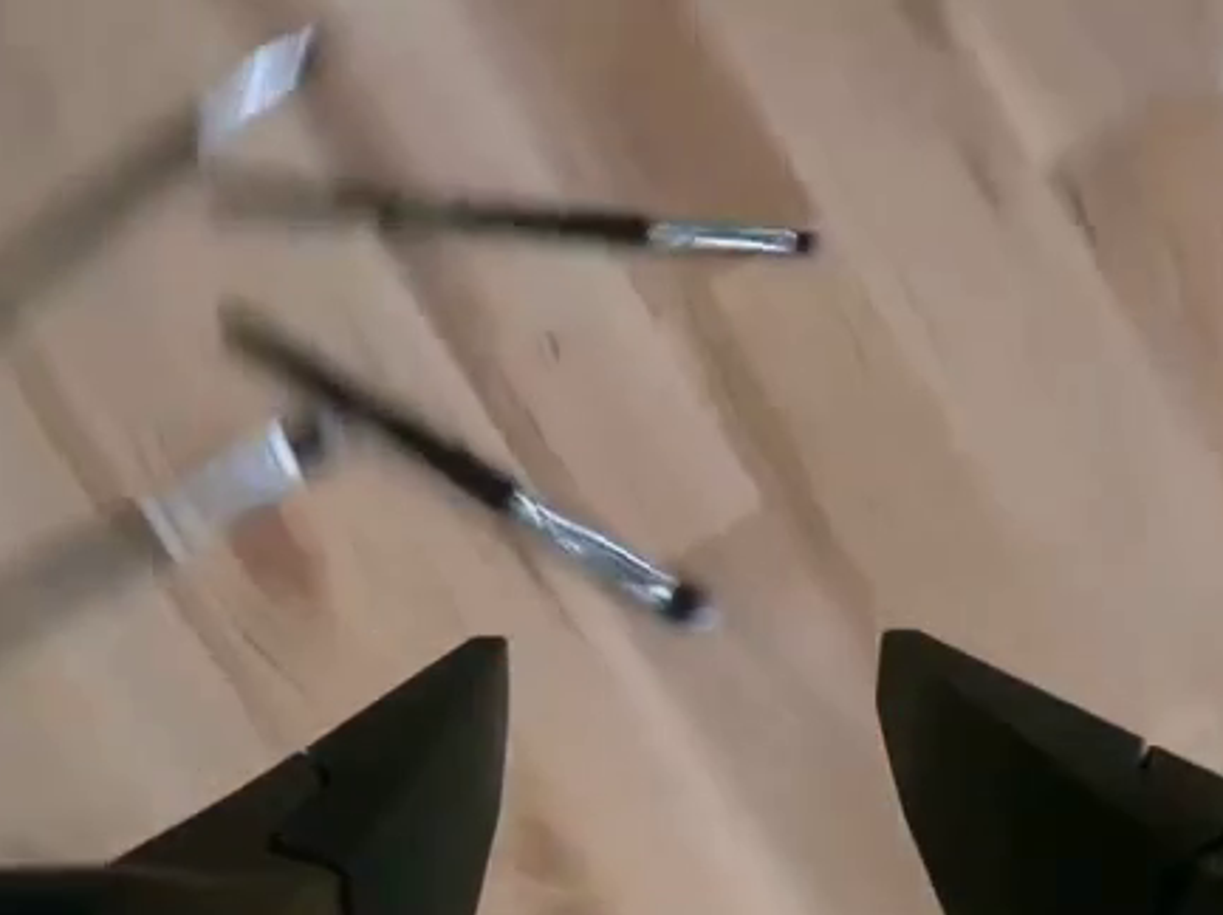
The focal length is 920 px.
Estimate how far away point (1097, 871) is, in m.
0.066
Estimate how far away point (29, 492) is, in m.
0.233
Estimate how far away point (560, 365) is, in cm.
21.4
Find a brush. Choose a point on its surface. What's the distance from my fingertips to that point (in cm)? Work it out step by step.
Where the fingertips would meet: pixel (713, 665), depth ≈ 10.9 cm
Brush: pixel (651, 588), depth ≈ 21.8 cm
Ahead = object depth - fingertip depth = 21.8 - 10.9 = 10.9 cm
Right of the fingertips ≈ -0.4 cm
Down from the fingertips ≈ 0.0 cm
Straight-line distance = √(ahead² + right² + down²) = √(10.9² + (-0.4)² + 0.0²) = 10.9 cm
